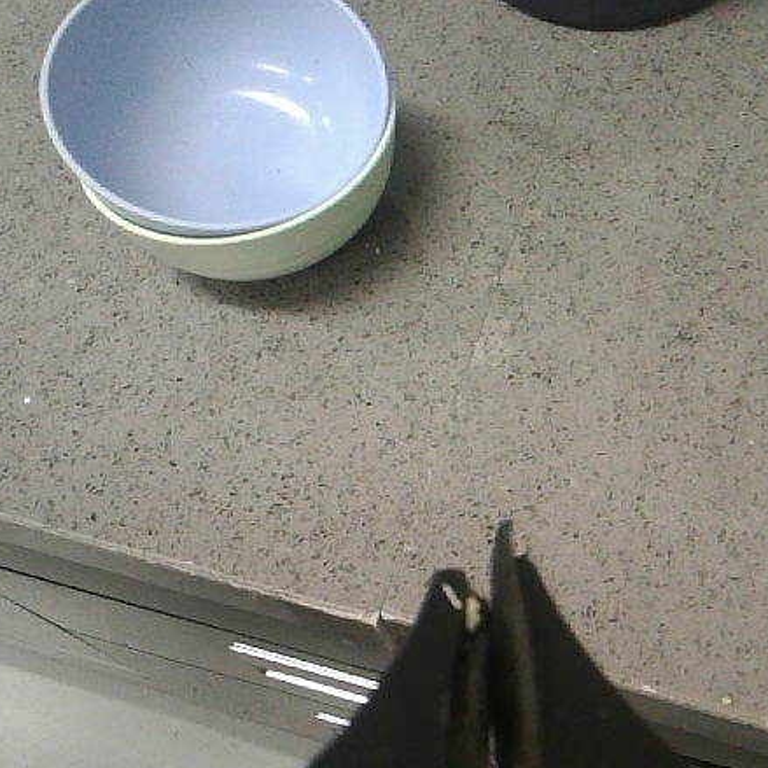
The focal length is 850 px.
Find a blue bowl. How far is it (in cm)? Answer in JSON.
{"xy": [214, 116], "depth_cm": 38.1}
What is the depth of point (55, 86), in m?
0.32
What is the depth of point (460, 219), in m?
0.39
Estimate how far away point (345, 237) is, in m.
0.35
